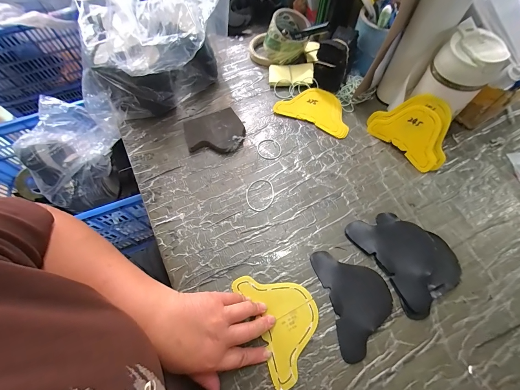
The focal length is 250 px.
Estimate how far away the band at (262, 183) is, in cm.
42.2
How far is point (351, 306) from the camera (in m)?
0.348
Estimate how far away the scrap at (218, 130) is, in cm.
46.9
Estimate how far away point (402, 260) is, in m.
0.357
